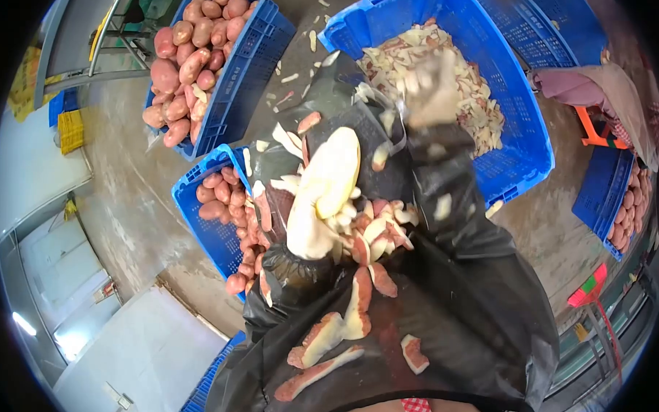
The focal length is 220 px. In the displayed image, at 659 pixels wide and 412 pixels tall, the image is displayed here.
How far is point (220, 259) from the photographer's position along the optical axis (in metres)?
0.796

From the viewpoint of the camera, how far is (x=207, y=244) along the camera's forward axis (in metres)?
0.772

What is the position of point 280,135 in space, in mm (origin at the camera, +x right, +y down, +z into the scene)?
(-90, -127, 382)

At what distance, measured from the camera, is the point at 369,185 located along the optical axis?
0.327 m

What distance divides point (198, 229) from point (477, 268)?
87.7 cm

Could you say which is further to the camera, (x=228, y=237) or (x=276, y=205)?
(x=228, y=237)

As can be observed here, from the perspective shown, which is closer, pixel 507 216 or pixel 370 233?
pixel 370 233

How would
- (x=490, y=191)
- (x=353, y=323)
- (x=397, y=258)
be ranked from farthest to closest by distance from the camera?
1. (x=490, y=191)
2. (x=397, y=258)
3. (x=353, y=323)

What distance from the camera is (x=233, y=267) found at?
0.827m

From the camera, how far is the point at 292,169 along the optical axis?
39.1 cm

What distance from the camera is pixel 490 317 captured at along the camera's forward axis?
0.139 metres

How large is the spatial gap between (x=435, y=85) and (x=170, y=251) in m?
1.833

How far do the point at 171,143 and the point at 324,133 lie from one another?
0.553 m

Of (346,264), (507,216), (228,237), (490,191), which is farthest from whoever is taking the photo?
(228,237)

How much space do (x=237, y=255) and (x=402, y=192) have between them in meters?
0.769

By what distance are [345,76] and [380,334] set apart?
0.372 metres

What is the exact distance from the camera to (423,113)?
0.255 meters

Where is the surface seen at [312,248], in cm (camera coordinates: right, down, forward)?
(-2.2, 5.5, 28.7)

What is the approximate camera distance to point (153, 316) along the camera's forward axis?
1.402 metres

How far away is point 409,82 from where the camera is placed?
0.236m

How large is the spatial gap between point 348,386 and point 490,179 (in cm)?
59.0

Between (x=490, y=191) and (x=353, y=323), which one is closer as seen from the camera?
(x=353, y=323)

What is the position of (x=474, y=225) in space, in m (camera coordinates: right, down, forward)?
(0.212, 0.029, 0.275)
